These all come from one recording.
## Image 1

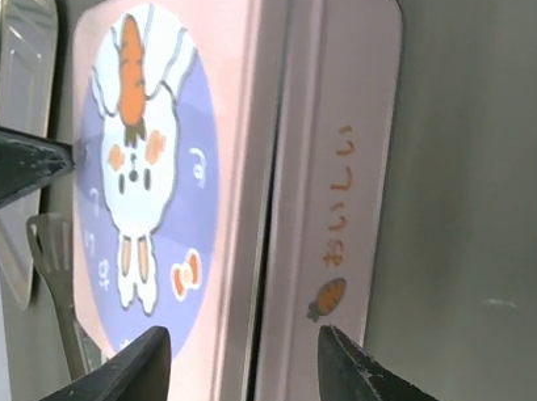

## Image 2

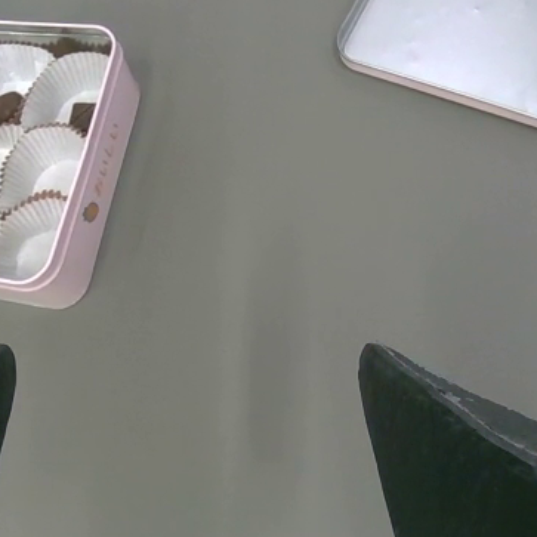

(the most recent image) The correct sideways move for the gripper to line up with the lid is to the right.
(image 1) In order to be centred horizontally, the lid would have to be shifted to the right.
